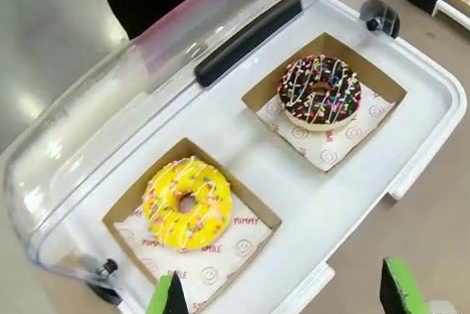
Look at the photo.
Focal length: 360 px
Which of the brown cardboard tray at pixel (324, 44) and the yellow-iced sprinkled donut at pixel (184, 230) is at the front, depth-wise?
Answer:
The nearer one is the yellow-iced sprinkled donut.
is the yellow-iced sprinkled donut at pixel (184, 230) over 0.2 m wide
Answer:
no
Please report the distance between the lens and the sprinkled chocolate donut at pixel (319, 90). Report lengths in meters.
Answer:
It's 0.389 m away.
